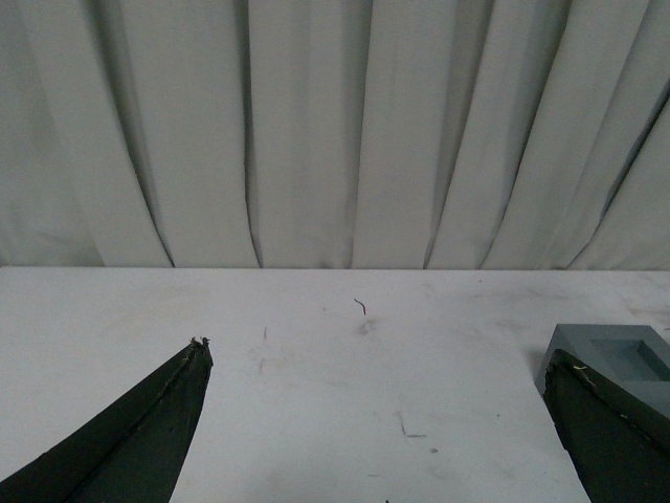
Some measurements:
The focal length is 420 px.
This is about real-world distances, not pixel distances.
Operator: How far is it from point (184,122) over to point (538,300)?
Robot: The actual distance between point (184,122) and point (538,300) is close to 497 millimetres.
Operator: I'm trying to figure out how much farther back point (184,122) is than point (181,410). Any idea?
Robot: Depth-wise, point (184,122) exceeds point (181,410) by 377 millimetres.
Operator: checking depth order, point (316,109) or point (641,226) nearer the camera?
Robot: Between point (316,109) and point (641,226), the one closer to the camera is point (316,109).
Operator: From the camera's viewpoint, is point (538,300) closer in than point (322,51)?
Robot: Nope.
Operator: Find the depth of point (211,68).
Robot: The depth at point (211,68) is 432 millimetres.
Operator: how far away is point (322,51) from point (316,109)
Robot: distance from point (316,109) to point (322,51) is roughly 59 millimetres
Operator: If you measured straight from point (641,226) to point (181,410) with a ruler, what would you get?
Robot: From point (641,226) to point (181,410) it is 671 millimetres.
